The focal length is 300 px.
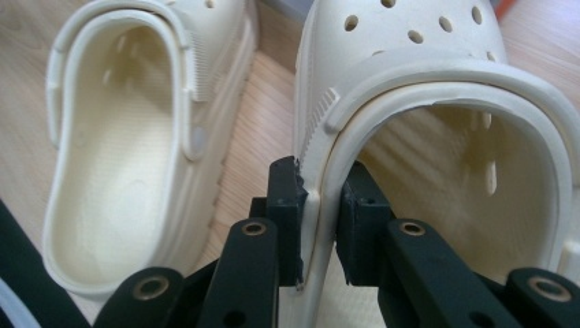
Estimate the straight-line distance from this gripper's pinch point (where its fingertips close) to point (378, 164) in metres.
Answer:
0.091

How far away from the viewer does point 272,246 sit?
6.5 centimetres

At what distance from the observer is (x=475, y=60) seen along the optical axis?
79mm

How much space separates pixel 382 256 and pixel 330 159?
1.19 inches

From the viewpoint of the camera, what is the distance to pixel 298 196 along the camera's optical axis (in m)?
0.085

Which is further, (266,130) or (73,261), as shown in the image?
(266,130)

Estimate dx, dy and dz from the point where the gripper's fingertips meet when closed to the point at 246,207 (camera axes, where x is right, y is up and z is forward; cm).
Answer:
(-4.0, -2.5, 10.3)

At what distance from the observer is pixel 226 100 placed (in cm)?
22.6

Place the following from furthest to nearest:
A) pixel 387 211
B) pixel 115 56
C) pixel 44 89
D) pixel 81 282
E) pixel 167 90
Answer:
pixel 44 89 → pixel 167 90 → pixel 115 56 → pixel 81 282 → pixel 387 211

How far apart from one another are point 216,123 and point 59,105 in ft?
0.297

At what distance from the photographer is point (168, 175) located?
6.49 inches

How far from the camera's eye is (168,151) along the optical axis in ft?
0.748

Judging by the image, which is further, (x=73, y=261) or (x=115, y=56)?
(x=115, y=56)

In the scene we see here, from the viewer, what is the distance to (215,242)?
0.208 metres

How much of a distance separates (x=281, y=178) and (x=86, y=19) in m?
0.147

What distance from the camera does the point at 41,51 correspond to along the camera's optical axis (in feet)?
0.931

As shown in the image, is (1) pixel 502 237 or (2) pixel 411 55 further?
(1) pixel 502 237

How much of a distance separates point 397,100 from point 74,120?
18.5 centimetres

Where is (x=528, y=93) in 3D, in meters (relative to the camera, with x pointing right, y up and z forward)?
(0.065, 0.019, 0.080)

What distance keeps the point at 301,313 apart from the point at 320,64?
9.0 centimetres

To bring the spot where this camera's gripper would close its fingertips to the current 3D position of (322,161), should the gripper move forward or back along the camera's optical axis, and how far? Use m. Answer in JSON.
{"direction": "back", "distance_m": 0.024}

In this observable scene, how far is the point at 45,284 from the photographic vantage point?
0.676 feet

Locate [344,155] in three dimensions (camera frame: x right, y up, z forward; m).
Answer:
(0.016, 0.002, 0.086)

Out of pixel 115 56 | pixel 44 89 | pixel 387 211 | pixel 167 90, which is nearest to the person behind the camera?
pixel 387 211

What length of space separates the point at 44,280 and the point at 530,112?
28.6 centimetres

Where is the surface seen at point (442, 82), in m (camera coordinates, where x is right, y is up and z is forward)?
(0.041, 0.022, 0.080)

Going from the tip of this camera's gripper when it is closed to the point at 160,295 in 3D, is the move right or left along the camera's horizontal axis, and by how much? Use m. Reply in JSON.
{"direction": "left", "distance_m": 0.032}
